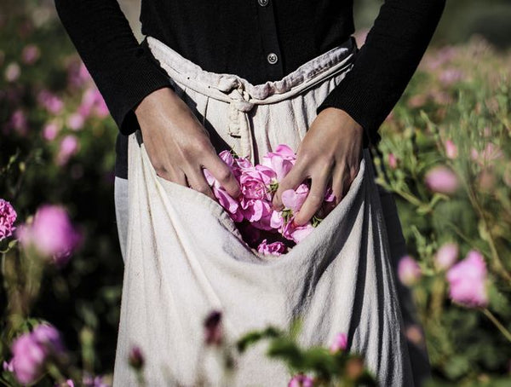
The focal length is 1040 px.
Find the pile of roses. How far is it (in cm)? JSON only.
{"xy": [261, 197], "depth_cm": 141.8}
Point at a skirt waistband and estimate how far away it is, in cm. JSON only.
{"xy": [243, 85], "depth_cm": 145.4}
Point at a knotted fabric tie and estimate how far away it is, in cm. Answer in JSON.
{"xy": [240, 117], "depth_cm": 145.0}
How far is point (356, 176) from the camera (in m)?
1.442
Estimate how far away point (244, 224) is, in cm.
146.7
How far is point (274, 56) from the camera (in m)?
1.448
